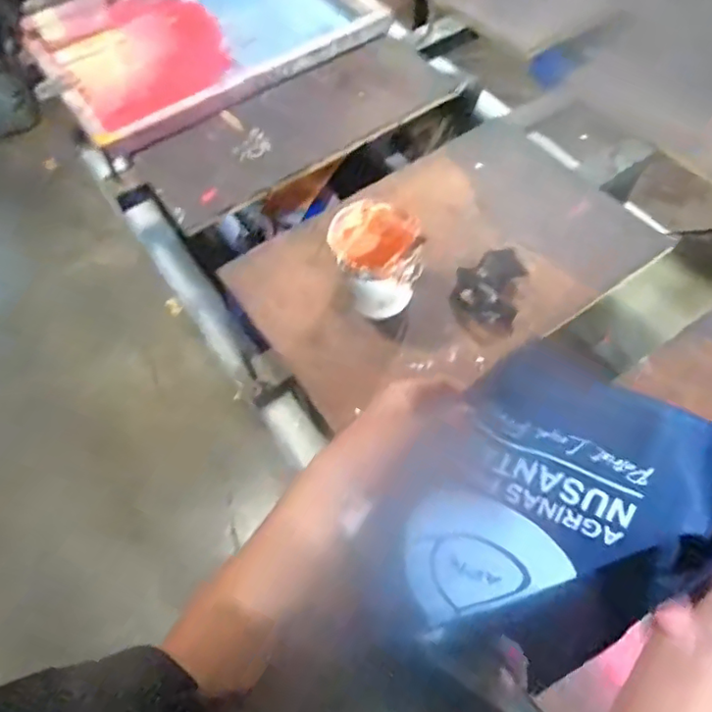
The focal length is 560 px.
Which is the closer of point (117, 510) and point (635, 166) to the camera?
point (635, 166)

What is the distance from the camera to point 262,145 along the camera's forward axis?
1068mm

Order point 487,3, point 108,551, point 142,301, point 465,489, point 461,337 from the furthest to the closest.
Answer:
1. point 108,551
2. point 142,301
3. point 487,3
4. point 461,337
5. point 465,489

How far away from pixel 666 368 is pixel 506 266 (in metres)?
0.26

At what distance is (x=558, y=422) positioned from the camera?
37.1 cm

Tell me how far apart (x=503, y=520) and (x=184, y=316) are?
1857 mm

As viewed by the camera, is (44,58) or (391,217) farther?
(44,58)

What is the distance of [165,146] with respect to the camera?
1107mm

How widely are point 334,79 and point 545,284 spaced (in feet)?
2.25

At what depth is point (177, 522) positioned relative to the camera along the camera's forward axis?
7.719 feet

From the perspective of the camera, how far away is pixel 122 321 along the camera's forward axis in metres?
2.09

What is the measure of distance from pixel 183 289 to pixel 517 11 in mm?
1451

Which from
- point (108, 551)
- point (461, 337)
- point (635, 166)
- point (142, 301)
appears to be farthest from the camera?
point (108, 551)

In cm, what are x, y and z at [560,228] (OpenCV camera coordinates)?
(32.3, -20.2, 89.1)

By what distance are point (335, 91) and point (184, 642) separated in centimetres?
113.8

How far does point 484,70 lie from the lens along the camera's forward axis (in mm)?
2193

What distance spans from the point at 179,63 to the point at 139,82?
0.313ft

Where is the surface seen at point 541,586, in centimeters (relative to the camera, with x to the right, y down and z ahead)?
(14.0, 17.4, 42.5)

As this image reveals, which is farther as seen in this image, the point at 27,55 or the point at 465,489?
the point at 27,55

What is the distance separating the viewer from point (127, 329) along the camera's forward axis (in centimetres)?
210.9

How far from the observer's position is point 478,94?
7.210 feet

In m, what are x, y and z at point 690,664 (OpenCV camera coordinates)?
(0.214, 0.197, 0.360)

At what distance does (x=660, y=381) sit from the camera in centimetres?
76.7
